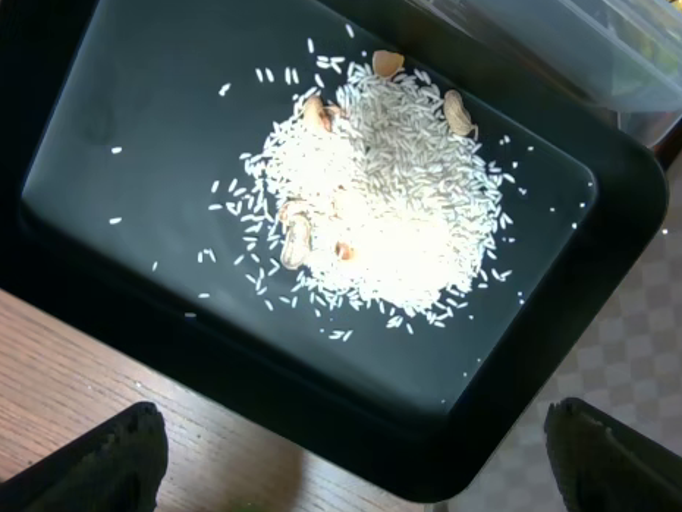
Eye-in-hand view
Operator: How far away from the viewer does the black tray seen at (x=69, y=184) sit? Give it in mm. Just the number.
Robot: 238
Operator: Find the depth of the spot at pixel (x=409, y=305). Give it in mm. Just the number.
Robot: 241
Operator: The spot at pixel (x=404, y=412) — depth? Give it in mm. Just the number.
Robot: 256
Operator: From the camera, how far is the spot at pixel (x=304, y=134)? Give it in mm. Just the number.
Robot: 224
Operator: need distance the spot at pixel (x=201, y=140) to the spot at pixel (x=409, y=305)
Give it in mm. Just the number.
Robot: 130
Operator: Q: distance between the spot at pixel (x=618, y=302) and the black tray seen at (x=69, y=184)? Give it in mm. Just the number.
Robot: 281
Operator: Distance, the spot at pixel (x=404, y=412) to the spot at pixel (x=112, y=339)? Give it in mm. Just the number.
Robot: 150
